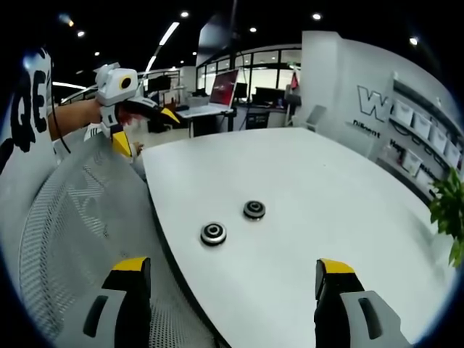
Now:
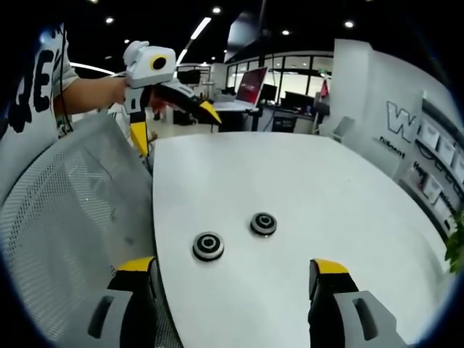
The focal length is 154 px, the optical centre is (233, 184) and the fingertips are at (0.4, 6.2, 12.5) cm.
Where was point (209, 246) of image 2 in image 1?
[214, 233]
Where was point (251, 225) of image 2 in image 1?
[244, 211]
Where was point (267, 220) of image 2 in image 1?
[256, 205]
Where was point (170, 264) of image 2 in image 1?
[183, 253]
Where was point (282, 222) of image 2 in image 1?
[269, 207]
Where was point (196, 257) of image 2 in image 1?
[203, 243]
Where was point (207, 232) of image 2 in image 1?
[211, 222]
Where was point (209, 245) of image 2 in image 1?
[214, 232]
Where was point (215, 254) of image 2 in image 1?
[220, 239]
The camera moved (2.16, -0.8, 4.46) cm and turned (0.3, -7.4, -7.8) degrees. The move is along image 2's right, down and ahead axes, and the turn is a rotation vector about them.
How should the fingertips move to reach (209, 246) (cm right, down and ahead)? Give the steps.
In image 1: (214, 233)
Lens distortion: small
With the camera's turn undone = (214, 233) rotated by (-0.3, 7.4, 7.8) degrees = (227, 232)
Shift in x = 227 - 209 = 18 px
Pixels from centre = 227 - 233 = -6 px
Depth = (focal length × move right - pixels from centre × move ahead) / shift = (154 × 2.16 - (-6) × 4.46) / 18 = (332.64 - (-26.76)) / 18 = 359.4 / 18 = 20.0 cm
Right of the camera ≈ -3.3 cm
Down from the camera ≈ 8.7 cm
From the fingertips = (right, down, depth) - fingertips = (-3.3, 8.7, 20.0) - (0.4, 6.2, 12.5) = (-3.7, 2.5, 7.5) cm
If I closed now, would that point be between the fingertips? no
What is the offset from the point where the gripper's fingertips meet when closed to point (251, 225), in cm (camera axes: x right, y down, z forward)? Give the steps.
In image 1: (244, 211)
Lens distortion: too large to triangulate
Depth ≈ 24.1 cm
Right of the camera = (x - centre x) × depth / focal length = (251 - 233) × 24.1 / 154 = 2.8 cm
Down from the camera = (y - centre y) × depth / focal length = (225 - 184) × 24.1 / 154 = 6.4 cm
From the fingertips = (right, down, depth) - fingertips = (2.8, 6.4, 24.1) - (0.4, 6.2, 12.5) = (2.4, 0.2, 11.6) cm
If I closed now, would that point be between the fingertips? no
